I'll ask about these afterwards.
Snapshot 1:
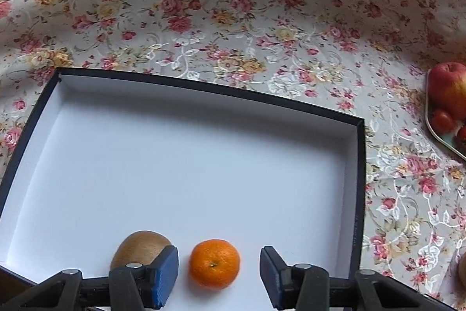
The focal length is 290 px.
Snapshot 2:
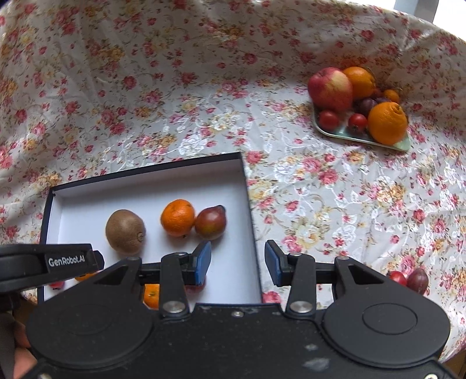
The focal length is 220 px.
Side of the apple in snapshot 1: right.
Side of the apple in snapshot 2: right.
